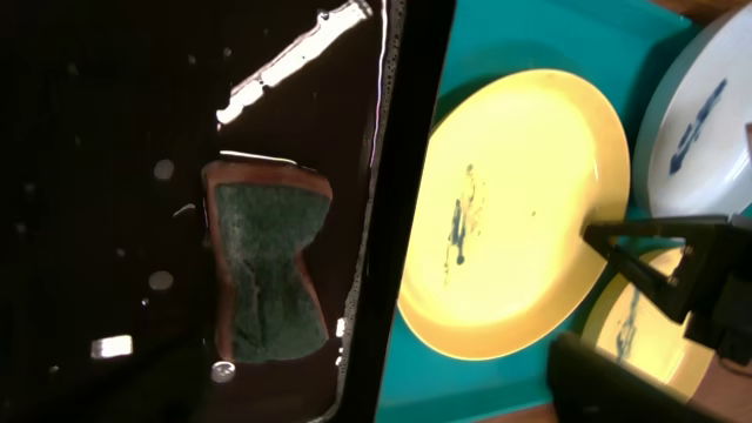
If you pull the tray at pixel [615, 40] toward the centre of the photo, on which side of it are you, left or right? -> Left.
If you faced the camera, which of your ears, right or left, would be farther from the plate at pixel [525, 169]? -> Right.
